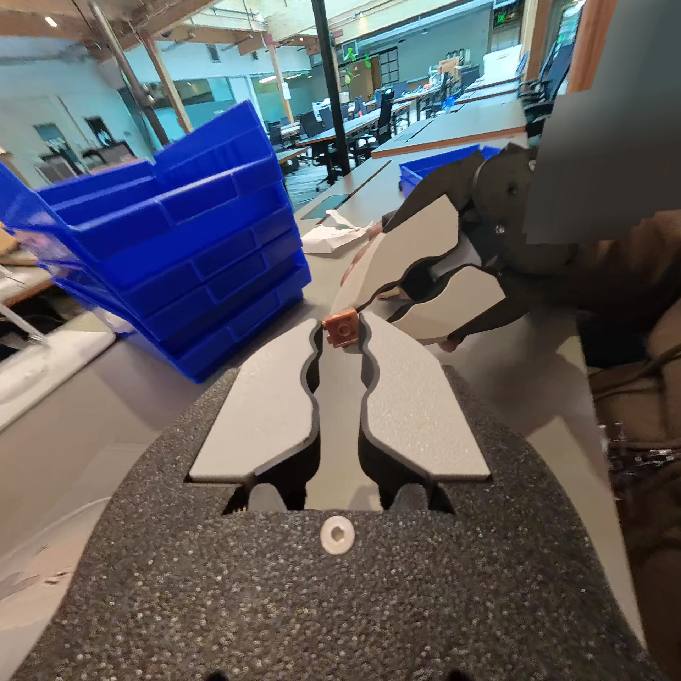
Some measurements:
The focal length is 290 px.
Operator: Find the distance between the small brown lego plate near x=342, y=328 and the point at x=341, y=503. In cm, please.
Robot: 13.0 centimetres
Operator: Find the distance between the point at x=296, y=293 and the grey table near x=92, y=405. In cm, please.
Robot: 27.3 centimetres
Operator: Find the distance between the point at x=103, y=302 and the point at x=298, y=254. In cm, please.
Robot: 21.6 centimetres
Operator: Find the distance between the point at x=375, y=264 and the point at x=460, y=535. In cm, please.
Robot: 12.1 centimetres
